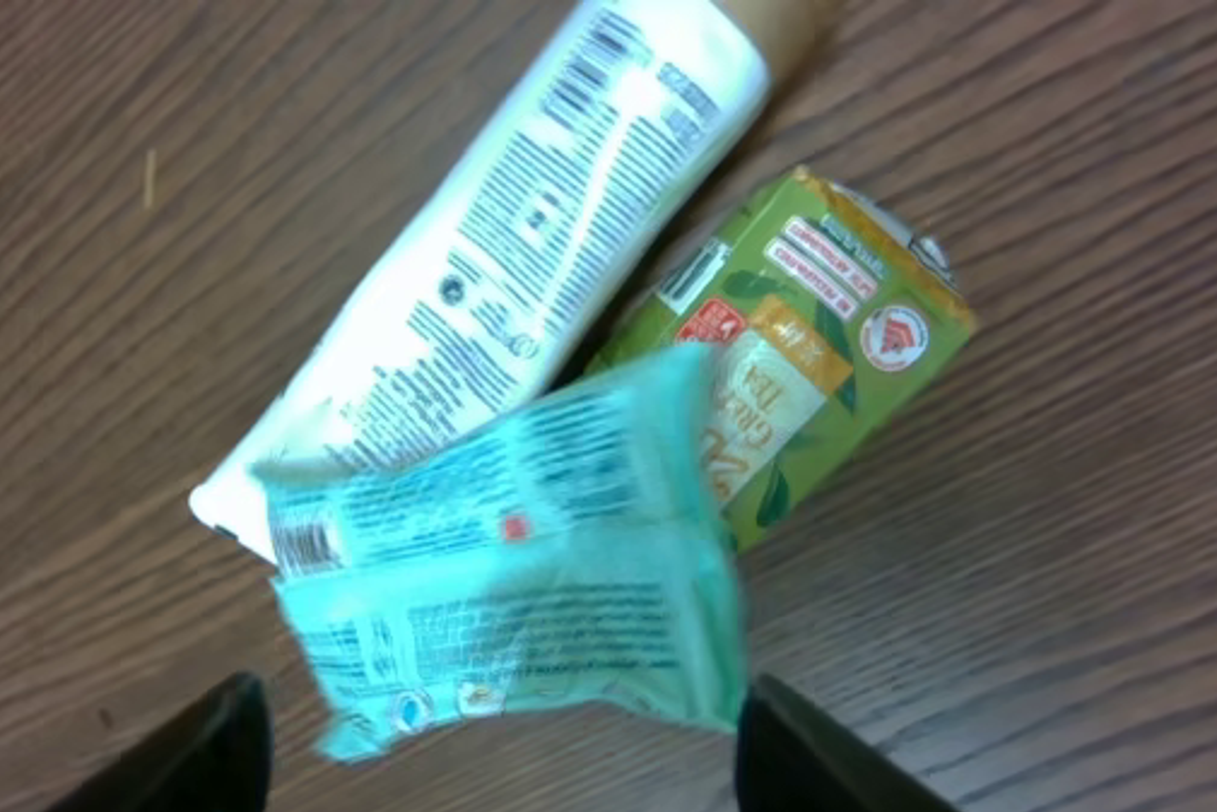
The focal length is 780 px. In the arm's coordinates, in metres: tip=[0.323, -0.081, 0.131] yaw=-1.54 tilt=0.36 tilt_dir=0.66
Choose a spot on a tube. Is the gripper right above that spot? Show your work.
Tube: at (632, 107)
Where the gripper would land: (580, 541)
Offset right in the picture ≈ 0.008 m
Offset up in the picture ≈ 0.096 m
Picture right, in the arm's axes = (cos(yaw), sin(yaw)) = (cos(-1.54), sin(-1.54)) = (0.031, -1.000)
Picture up, in the arm's axes = (-sin(yaw), cos(yaw)) = (1.000, 0.031)
Move = offset right × picture right + offset up × picture up = 0.008 × (0.031, -1.000) + 0.096 × (1.000, 0.031) = (0.096, -0.005) m
Target = tip + move = (0.323, -0.081) + (0.096, -0.005) = (0.419, -0.086) m
Length of the move = √(0.096² + (-0.005)²) = 0.096 m
Lined up (within 0.02 m)? 0.096 ≥ 0.02, so no
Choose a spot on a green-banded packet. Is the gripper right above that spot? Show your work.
Green-banded packet: at (813, 287)
Where the gripper would land: (580, 541)
Offset right in the picture ≈ 0.048 m
Offset up in the picture ≈ 0.056 m
Picture right, in the arm's axes = (cos(yaw), sin(yaw)) = (cos(-1.54), sin(-1.54)) = (0.031, -1.000)
Picture up, in the arm's axes = (-sin(yaw), cos(yaw)) = (1.000, 0.031)
Move = offset right × picture right + offset up × picture up = 0.048 × (0.031, -1.000) + 0.056 × (1.000, 0.031) = (0.057, -0.046) m
Target = tip + move = (0.323, -0.081) + (0.057, -0.046) = (0.380, -0.127) m
Length of the move = √(0.057² + (-0.046)²) = 0.073 m
Lined up (within 0.02 m)? 0.073 ≥ 0.02, so no
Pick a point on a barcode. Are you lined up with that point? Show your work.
Barcode: at (695, 273)
Where the gripper would land: (580, 541)
Offset right in the picture ≈ 0.023 m
Offset up in the picture ≈ 0.060 m
Picture right, in the arm's axes = (cos(yaw), sin(yaw)) = (cos(-1.54), sin(-1.54)) = (0.031, -1.000)
Picture up, in the arm's axes = (-sin(yaw), cos(yaw)) = (1.000, 0.031)
Move = offset right × picture right + offset up × picture up = 0.023 × (0.031, -1.000) + 0.060 × (1.000, 0.031) = (0.061, -0.021) m
Target = tip + move = (0.323, -0.081) + (0.061, -0.021) = (0.384, -0.102) m
Length of the move = √(0.061² + (-0.021)²) = 0.065 m
Lined up (within 0.02 m)? 0.065 ≥ 0.02, so no
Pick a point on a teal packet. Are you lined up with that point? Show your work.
Teal packet: at (509, 577)
Where the gripper would land: (580, 541)
Offset right in the picture ≈ -0.016 m
Offset up in the picture ≈ -0.010 m
Picture right, in the arm's axes = (cos(yaw), sin(yaw)) = (cos(-1.54), sin(-1.54)) = (0.031, -1.000)
Picture up, in the arm's axes = (-sin(yaw), cos(yaw)) = (1.000, 0.031)
Move = offset right × picture right + offset up × picture up = -0.016 × (0.031, -1.000) + (-0.010) × (1.000, 0.031) = (-0.010, 0.016) m
Target = tip + move = (0.323, -0.081) + (-0.010, 0.016) = (0.313, -0.065) m
Length of the move = √((-0.010)² + 0.016²) = 0.019 m
Lined up (within 0.02 m)? 0.019 < 0.02, so yes
